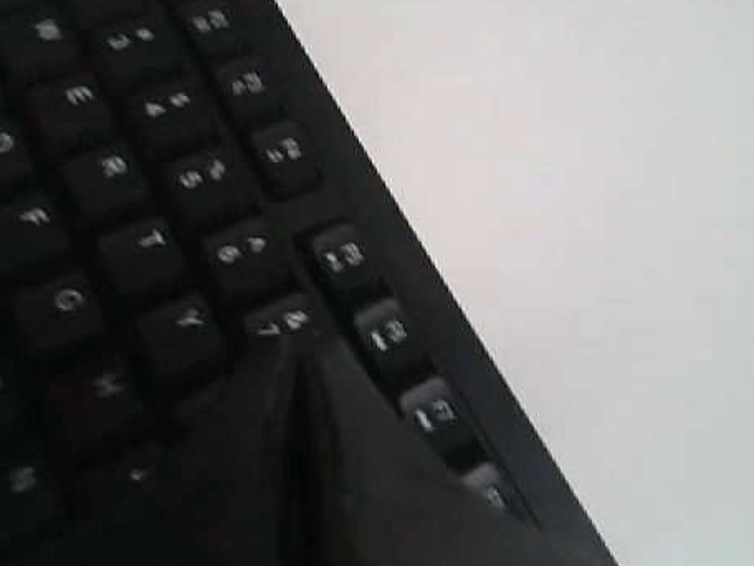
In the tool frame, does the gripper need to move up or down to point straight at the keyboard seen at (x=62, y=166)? up
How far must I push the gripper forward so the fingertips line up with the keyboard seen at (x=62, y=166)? 6.2 centimetres
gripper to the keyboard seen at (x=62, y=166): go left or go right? left
